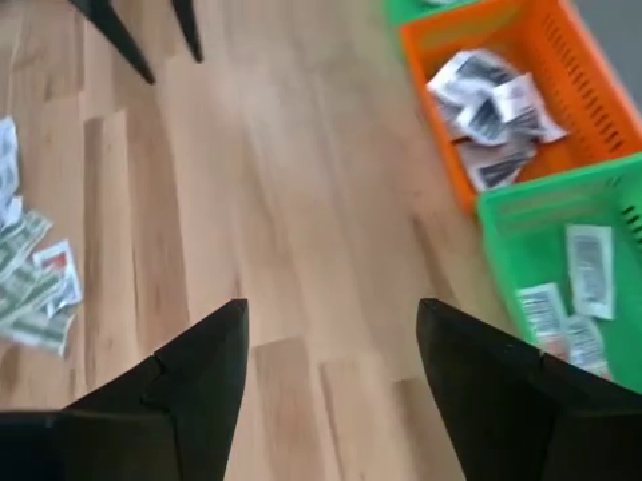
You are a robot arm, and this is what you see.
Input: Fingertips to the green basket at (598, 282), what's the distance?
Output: That's about 245 millimeters.
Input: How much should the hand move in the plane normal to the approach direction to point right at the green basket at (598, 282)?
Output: The gripper should go 180 millimeters to the right and 66 millimeters down.
